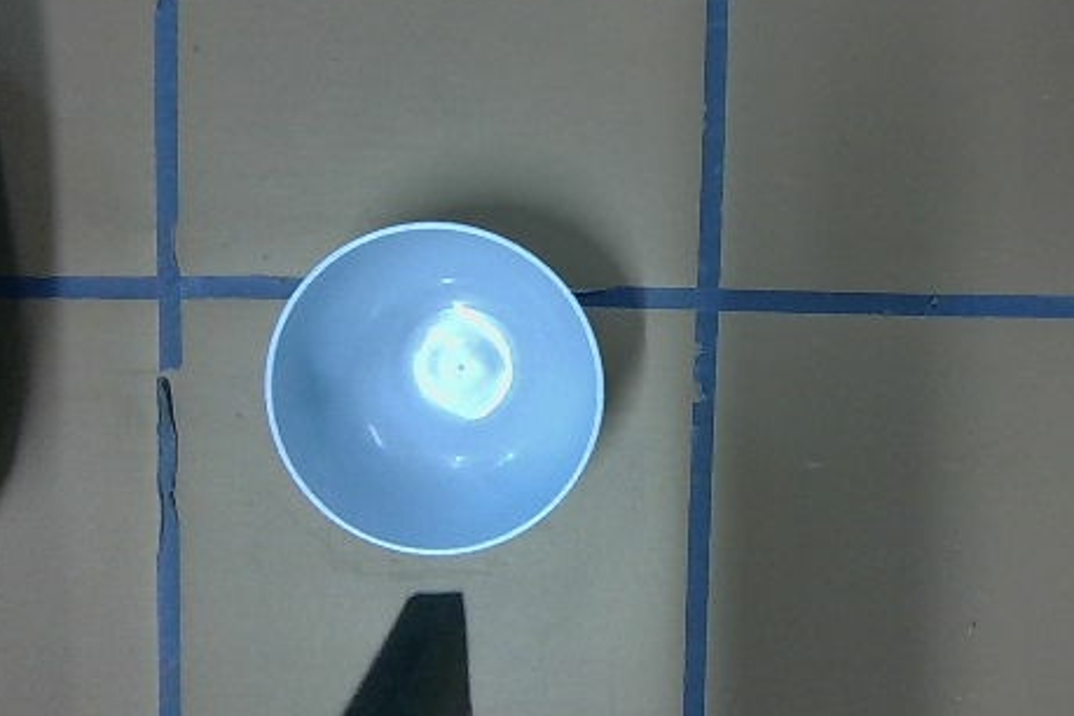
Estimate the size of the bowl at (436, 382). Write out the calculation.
Physical size: about 13.7 cm
Edge pixels: (265, 388), (602, 388)
Apparent size = 602 - 265 = 337 px
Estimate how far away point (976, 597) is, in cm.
50.1
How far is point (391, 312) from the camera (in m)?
0.48
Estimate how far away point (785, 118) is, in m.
0.49
